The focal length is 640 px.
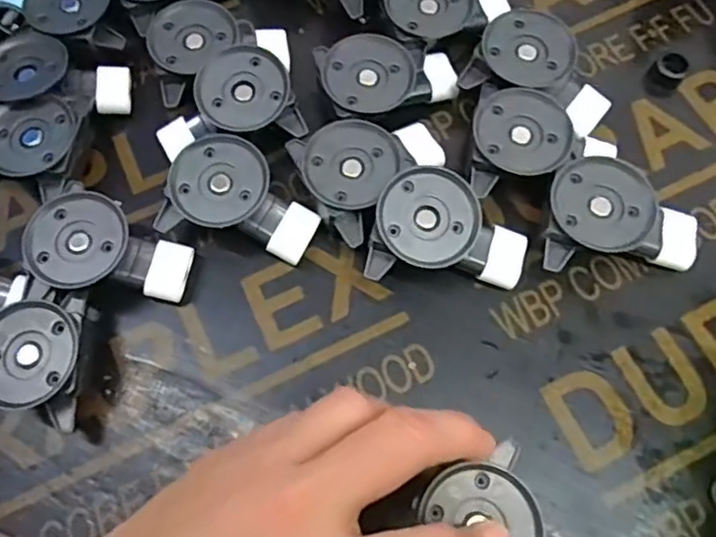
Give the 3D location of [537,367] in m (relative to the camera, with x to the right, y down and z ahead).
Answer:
(0.075, 0.041, 0.275)

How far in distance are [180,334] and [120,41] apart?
15.3cm

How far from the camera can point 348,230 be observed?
0.275m

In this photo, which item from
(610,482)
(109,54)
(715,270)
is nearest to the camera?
(610,482)

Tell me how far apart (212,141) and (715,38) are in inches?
10.32

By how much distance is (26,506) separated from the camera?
0.254 metres

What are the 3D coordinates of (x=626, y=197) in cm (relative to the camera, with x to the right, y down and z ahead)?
(11.2, -3.0, 27.3)

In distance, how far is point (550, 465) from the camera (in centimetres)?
26.4

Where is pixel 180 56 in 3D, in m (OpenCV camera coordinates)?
(-0.085, -0.101, 0.295)

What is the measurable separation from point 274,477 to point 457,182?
5.71 inches

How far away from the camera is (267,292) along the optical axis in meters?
0.285

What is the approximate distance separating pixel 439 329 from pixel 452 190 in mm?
60

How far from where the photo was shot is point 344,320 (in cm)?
28.2

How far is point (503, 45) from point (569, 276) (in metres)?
0.111

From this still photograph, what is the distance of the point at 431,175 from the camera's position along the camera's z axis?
27.3 cm

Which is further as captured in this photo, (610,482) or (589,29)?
(589,29)

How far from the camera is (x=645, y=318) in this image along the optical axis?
0.930 ft

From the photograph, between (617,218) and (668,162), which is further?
(668,162)

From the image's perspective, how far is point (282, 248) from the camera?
27.9 cm

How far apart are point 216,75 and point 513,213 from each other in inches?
5.98

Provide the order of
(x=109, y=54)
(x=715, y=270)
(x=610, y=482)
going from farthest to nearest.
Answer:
(x=109, y=54), (x=715, y=270), (x=610, y=482)

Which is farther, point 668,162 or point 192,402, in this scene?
point 668,162

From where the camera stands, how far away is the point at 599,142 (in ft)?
0.975
